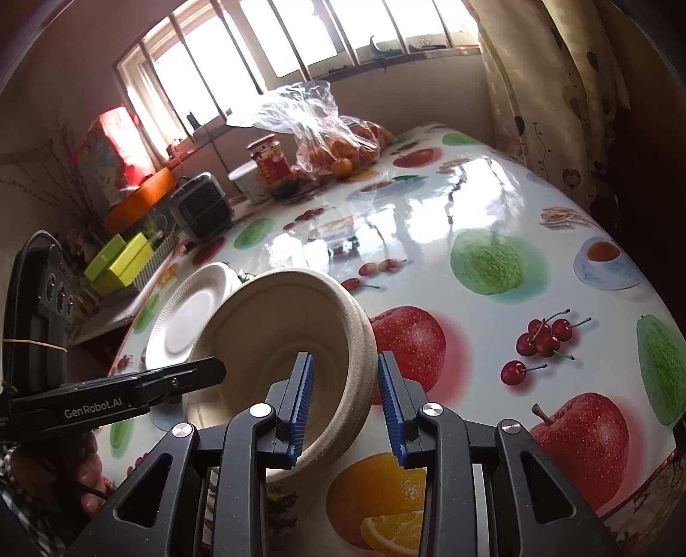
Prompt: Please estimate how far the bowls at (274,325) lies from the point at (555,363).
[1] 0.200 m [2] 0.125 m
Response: 1

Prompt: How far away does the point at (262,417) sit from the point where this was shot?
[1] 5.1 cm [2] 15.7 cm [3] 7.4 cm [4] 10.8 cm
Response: 3

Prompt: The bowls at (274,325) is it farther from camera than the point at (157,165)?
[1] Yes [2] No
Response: 2

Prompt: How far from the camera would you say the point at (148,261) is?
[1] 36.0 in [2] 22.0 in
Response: 2

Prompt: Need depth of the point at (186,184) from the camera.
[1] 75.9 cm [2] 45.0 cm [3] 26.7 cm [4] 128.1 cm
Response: 2

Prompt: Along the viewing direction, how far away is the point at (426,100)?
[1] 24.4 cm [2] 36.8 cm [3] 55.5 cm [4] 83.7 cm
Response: 3

